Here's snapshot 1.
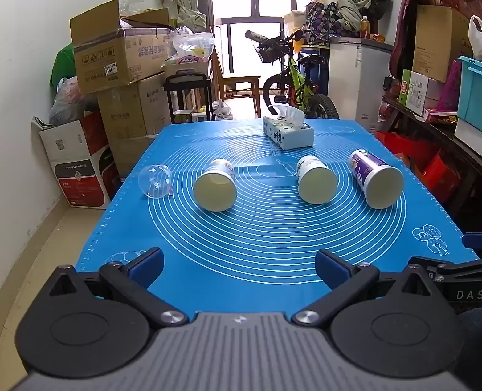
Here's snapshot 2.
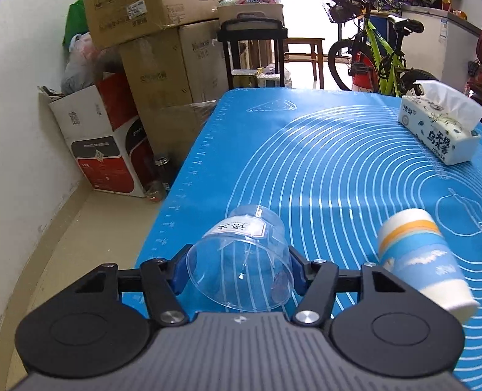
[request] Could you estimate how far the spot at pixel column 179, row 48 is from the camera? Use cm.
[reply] About 51.9 centimeters.
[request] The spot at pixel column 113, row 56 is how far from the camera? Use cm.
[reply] About 60.3 centimeters.
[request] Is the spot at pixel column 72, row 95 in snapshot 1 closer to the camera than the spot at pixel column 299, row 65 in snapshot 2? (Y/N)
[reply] Y.
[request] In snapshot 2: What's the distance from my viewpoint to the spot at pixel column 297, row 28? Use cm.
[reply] About 215.3 centimeters.
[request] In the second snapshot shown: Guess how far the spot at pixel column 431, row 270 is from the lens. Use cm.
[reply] About 8.6 centimeters.
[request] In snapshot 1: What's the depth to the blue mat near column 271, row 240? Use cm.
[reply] About 31.7 centimeters.
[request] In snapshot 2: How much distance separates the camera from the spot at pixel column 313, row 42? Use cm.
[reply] About 134.7 centimeters.
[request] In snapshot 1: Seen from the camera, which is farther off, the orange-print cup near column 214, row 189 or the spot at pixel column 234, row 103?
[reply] The spot at pixel column 234, row 103.
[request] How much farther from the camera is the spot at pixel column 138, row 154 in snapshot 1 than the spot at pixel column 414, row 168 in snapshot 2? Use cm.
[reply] 73.7 centimeters.
